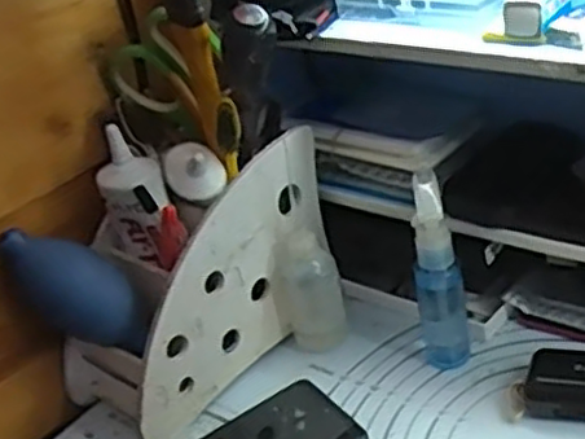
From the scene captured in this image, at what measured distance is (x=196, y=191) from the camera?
51.9cm

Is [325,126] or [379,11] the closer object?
[379,11]

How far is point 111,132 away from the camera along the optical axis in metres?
0.508

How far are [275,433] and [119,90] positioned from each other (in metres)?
0.259

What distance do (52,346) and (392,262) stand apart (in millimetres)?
239

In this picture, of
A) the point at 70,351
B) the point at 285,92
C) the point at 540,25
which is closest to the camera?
the point at 540,25

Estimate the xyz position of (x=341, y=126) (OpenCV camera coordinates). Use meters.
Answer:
(0.036, -0.065, 0.593)

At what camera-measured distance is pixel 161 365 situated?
1.709 feet

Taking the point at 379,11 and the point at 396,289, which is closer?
the point at 379,11

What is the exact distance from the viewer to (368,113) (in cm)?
59.4

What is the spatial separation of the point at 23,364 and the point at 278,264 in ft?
0.542

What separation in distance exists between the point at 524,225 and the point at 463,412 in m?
0.123

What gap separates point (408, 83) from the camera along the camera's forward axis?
0.591 metres

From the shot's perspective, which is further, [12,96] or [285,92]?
[285,92]

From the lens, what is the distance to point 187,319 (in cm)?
52.8

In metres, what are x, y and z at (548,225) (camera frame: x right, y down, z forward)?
(0.156, 0.004, 0.491)

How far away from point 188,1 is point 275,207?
14.5 cm

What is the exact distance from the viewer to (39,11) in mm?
501

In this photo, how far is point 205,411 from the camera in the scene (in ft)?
1.814

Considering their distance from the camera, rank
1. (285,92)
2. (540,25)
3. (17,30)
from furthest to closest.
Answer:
(285,92) → (17,30) → (540,25)

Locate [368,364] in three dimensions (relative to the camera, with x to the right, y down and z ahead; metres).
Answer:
(0.053, 0.100, 0.567)

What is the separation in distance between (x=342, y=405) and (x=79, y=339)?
16.9cm

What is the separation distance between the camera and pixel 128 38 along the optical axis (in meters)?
0.537
